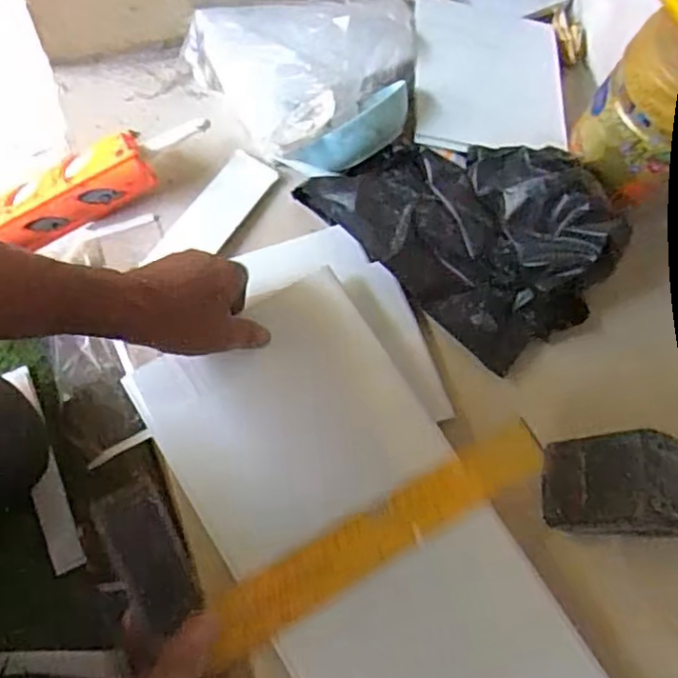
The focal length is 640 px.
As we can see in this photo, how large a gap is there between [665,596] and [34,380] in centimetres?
65.5

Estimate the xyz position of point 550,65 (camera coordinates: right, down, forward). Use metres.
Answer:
(0.262, -0.338, 0.796)

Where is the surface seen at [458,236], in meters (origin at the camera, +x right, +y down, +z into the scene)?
(0.119, -0.102, 0.640)

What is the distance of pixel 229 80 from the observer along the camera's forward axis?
2.270 feet

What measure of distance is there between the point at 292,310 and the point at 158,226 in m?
0.17

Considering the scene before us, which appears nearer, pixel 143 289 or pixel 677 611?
pixel 143 289

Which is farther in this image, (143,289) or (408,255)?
(408,255)

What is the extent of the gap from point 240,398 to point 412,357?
16.5 centimetres

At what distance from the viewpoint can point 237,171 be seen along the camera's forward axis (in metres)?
0.66

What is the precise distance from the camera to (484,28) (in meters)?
0.78

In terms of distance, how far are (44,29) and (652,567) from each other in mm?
796

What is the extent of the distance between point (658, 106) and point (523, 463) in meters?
0.37

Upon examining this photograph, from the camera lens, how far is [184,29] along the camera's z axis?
0.69 metres

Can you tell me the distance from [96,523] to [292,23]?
0.53 meters

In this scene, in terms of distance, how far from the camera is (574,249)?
1.992 ft

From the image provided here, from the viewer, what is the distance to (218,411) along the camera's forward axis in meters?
0.57

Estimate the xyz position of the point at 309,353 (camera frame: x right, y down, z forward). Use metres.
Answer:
(-0.027, 0.014, 0.590)

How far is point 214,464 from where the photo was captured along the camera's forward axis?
57.2cm

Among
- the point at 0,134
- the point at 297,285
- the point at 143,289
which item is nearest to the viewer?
the point at 143,289

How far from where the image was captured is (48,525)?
0.60 meters

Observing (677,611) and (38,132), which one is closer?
(677,611)

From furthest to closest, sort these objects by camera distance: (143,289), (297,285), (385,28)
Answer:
(385,28)
(297,285)
(143,289)

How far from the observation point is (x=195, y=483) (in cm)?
56.8
